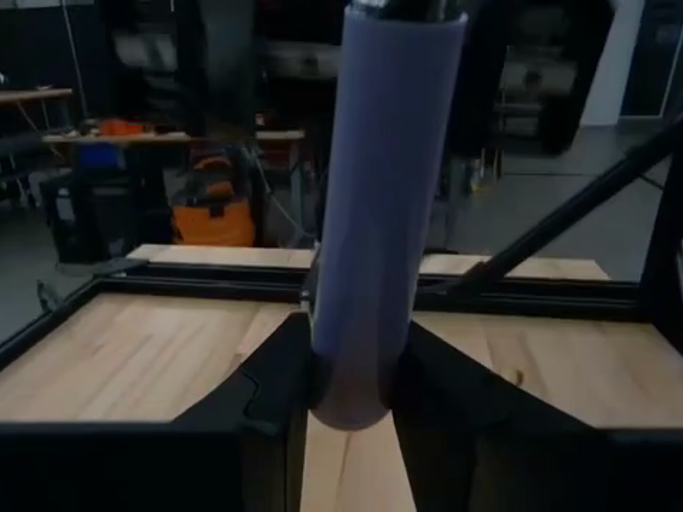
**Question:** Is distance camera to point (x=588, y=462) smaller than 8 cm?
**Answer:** yes

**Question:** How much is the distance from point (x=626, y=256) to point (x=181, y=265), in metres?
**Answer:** approximately 2.860 m

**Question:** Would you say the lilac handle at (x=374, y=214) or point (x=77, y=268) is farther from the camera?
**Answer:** point (x=77, y=268)

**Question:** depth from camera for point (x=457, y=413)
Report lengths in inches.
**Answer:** approximately 2.6 in

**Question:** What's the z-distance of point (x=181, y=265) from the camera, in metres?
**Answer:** approximately 0.697 m

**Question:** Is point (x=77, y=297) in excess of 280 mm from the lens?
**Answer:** yes

